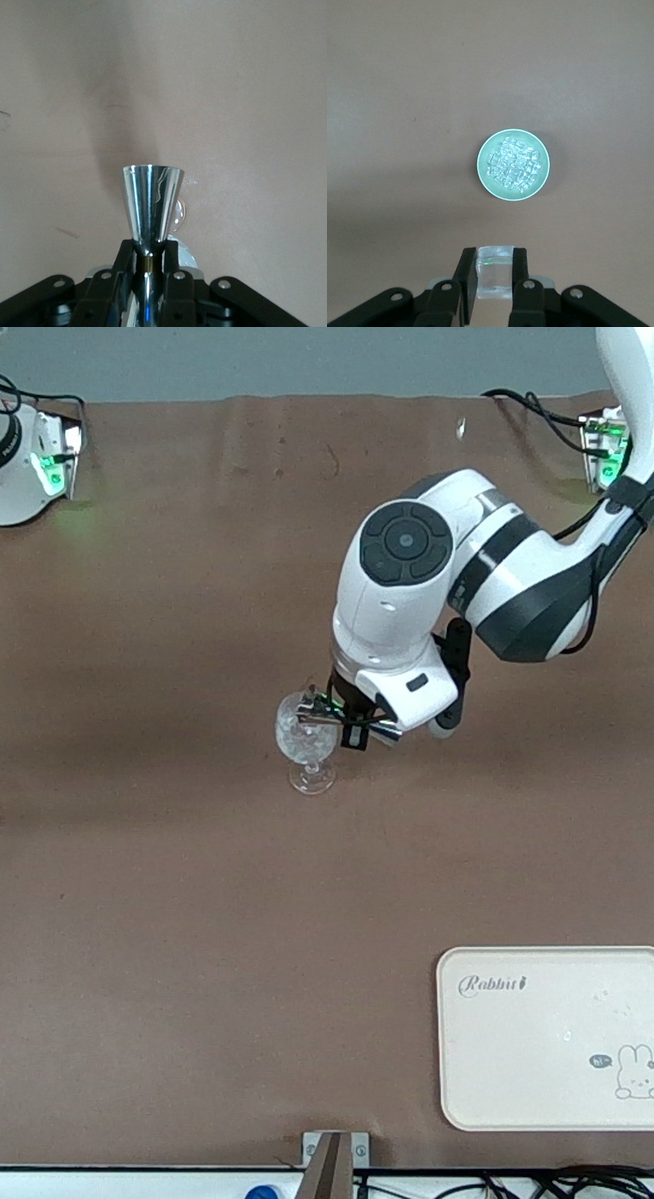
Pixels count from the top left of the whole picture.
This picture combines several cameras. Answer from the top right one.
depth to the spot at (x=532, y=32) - 0.533 m
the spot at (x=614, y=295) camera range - 0.587 m
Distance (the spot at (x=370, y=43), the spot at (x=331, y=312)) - 0.579 m
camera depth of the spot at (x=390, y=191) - 0.593 m
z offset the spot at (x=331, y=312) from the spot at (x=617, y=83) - 0.104 m
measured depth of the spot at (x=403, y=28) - 0.551 m
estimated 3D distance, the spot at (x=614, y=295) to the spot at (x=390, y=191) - 0.531 m
